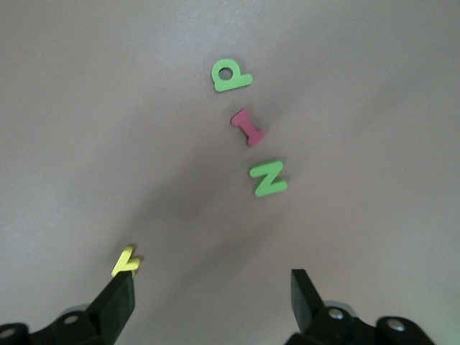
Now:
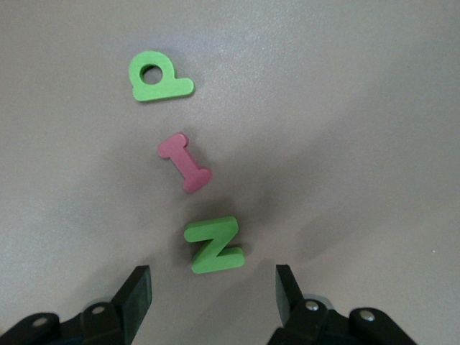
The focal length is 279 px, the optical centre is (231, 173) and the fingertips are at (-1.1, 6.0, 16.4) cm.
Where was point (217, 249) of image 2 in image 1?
[270, 180]
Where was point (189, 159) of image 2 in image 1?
[250, 125]
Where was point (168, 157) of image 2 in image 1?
[237, 125]
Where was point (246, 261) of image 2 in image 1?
[288, 186]
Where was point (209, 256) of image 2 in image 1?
[265, 185]
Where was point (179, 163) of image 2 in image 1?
[244, 128]
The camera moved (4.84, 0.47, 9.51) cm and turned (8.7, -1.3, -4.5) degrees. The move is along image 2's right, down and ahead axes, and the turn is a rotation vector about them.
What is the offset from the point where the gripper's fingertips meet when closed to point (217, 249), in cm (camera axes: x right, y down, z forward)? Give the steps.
Match in image 1: (270, 180)
Lens distortion: small
With the camera's turn undone = (270, 180) rotated by (-8.7, 1.3, 4.5) degrees = (275, 226)
Disparity in x = 275 − 217 = 58 px
Pixels from centre = 275 − 231 = 44 px
Depth = (focal length × move right − pixels from centre × move ahead) ÷ disparity = (279 × 4.84 − 44 × 9.51) ÷ 58 = (1350.36 − 418.44) ÷ 58 = 931.92 ÷ 58 = 16.1 cm
Right of the camera = (x − centre x) × depth ÷ focal length = (217 − 231) × 16.1 ÷ 279 = -0.8 cm
Down from the camera = (y − centre y) × depth ÷ focal length = (249 − 173) × 16.1 ÷ 279 = 4.4 cm
Offset = (right, down, depth) − fingertips = (-0.8, 4.4, 16.1) − (-1.1, 6.0, 16.4) = (0.3, -1.6, -0.3) cm
Between the fingers? maybe
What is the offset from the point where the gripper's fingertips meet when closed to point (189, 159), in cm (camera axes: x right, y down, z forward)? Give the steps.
Match in image 1: (250, 125)
Lens distortion: small
With the camera's turn undone = (250, 125) rotated by (-8.7, 1.3, 4.5) degrees = (258, 170)
Disparity in x = 258 − 189 = 69 px
Pixels from centre = 258 − 231 = 27 px
Depth = (focal length × move right − pixels from centre × move ahead) ÷ disparity = (279 × 4.84 − 27 × 9.51) ÷ 69 = (1350.36 − 256.77) ÷ 69 = 1093.59 ÷ 69 = 15.8 cm
Right of the camera = (x − centre x) × depth ÷ focal length = (189 − 231) × 15.8 ÷ 279 = -2.4 cm
Down from the camera = (y − centre y) × depth ÷ focal length = (159 − 173) × 15.8 ÷ 279 = -0.8 cm
Offset = (right, down, depth) − fingertips = (-2.4, -0.8, 15.8) − (-1.1, 6.0, 16.4) = (-1.3, -6.8, -0.6) cm
Between the fingers? no
